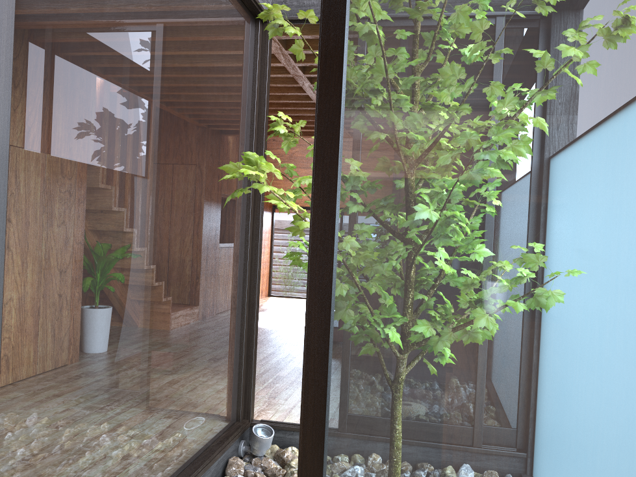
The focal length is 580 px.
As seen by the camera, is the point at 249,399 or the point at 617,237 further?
the point at 249,399

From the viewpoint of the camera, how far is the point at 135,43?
1973 mm

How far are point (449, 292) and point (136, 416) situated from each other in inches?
58.6

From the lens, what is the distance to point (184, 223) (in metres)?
2.43

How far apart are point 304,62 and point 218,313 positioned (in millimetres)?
2063

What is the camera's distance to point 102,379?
6.13 feet

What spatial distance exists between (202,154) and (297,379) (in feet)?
7.44

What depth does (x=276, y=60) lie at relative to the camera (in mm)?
4131

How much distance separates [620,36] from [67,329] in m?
1.55

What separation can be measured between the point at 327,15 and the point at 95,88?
0.97 metres

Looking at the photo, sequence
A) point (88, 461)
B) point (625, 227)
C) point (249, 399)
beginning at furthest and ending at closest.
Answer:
point (249, 399)
point (88, 461)
point (625, 227)

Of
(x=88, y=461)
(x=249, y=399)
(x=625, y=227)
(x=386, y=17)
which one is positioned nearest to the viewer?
(x=625, y=227)

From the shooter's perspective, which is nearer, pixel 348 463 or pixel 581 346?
pixel 581 346

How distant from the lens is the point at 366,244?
108cm

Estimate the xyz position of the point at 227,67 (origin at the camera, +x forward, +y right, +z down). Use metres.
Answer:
(2.83, -0.44, -0.84)

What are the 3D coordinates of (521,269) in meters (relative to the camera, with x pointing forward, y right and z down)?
(1.03, 0.36, 0.06)

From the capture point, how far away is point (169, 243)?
7.54 feet

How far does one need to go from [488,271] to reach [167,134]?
5.14 ft

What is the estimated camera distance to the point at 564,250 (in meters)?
1.01

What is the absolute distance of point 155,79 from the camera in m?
2.12

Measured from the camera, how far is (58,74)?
1.59 meters

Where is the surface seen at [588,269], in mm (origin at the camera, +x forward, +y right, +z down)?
(1003, 474, 54)

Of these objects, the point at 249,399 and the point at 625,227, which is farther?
the point at 249,399
